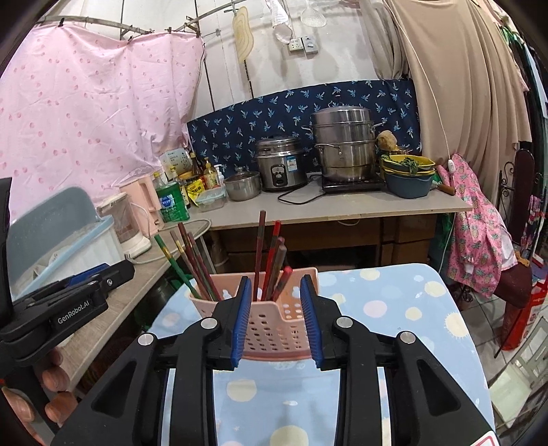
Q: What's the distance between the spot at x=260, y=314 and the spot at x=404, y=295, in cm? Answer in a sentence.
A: The segment joining the spot at x=260, y=314 and the spot at x=404, y=295 has a length of 30.6 cm.
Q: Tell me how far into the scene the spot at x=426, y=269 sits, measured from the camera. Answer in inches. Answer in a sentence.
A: Along the camera's viewing axis, the spot at x=426, y=269 is 16.3 in out.
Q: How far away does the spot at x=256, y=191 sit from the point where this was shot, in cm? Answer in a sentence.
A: From where the picture was taken, the spot at x=256, y=191 is about 104.2 cm away.
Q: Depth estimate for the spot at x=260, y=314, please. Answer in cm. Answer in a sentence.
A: The depth of the spot at x=260, y=314 is 26.4 cm.
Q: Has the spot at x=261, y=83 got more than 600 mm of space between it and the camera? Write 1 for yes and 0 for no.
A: 1
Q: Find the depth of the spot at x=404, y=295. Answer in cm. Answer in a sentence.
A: Measured from the camera, the spot at x=404, y=295 is 36.7 cm away.
